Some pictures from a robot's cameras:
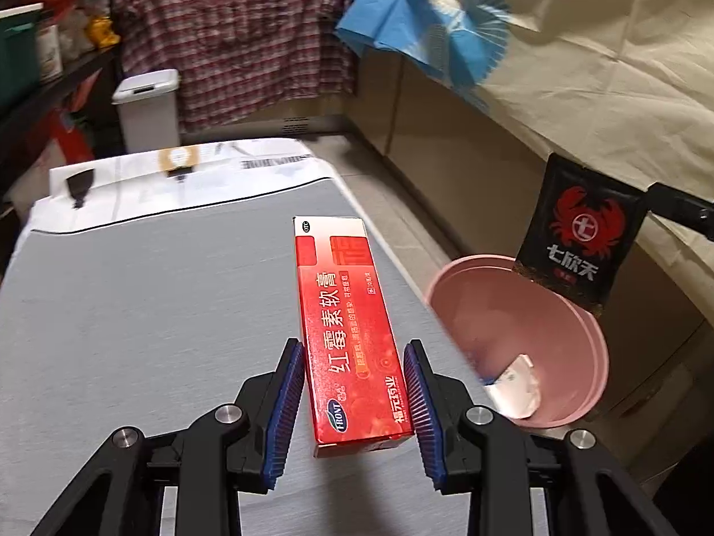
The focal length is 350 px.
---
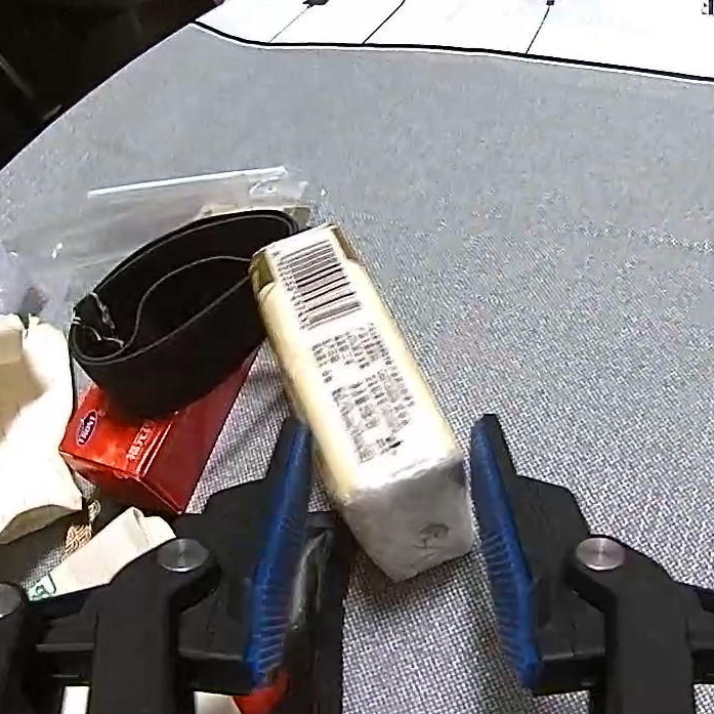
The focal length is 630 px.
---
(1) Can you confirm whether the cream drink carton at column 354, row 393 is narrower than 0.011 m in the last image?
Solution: no
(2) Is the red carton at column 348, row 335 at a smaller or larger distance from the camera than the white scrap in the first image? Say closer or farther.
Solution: closer
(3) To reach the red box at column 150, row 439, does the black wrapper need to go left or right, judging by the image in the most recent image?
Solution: left
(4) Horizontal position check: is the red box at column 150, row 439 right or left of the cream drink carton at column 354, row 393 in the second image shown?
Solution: left
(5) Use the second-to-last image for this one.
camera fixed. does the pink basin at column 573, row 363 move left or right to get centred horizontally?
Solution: left
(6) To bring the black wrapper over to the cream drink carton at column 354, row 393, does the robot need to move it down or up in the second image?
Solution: up
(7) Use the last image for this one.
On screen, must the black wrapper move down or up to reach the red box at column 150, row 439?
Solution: up
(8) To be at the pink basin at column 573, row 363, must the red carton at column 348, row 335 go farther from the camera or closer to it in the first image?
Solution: farther
